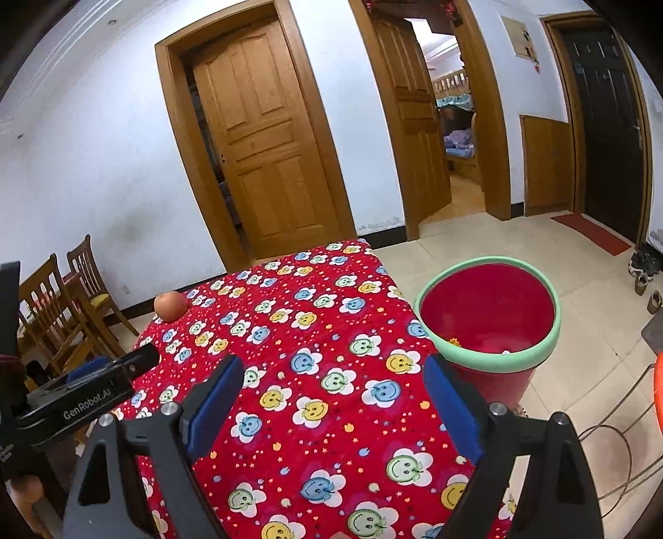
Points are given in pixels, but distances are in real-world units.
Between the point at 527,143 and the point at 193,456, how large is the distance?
2.36 m

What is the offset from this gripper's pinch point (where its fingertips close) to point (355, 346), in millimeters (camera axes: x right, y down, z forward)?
(28, 34, 169)

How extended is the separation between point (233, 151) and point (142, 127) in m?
0.76

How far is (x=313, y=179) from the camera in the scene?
167.9 centimetres

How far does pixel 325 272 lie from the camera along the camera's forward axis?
18.81 inches

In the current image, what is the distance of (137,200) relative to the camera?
1389 mm

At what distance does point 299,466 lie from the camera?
0.18 meters

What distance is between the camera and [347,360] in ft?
0.93

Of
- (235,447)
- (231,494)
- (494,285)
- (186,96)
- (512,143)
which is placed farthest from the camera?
(512,143)

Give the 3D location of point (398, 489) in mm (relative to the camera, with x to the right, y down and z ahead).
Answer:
(52, 158, 149)

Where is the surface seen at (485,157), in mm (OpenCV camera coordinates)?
(1290, -1096, 1634)

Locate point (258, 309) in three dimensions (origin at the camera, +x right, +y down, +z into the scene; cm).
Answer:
(-12.5, 3.6, 42.2)

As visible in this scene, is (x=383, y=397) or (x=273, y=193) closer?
(x=383, y=397)

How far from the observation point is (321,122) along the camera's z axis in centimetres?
129.4

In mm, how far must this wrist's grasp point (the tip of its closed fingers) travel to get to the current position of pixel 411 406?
133

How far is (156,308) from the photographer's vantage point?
45.7 centimetres

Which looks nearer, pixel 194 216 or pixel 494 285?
pixel 494 285

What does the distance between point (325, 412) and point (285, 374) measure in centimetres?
7.8

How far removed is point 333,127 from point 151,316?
2069 mm

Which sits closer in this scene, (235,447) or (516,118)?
(235,447)

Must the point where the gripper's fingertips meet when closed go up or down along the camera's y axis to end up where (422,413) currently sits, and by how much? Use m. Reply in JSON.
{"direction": "down", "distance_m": 0.077}

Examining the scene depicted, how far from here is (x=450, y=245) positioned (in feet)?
5.15

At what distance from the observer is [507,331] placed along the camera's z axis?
42.8cm

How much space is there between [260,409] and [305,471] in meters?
0.09

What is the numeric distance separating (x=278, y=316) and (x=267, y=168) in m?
1.64

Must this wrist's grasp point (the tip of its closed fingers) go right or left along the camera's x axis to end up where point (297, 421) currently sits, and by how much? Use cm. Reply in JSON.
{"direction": "left", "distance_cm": 3.6}

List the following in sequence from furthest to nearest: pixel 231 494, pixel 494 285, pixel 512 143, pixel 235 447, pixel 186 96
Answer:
pixel 512 143
pixel 186 96
pixel 494 285
pixel 235 447
pixel 231 494
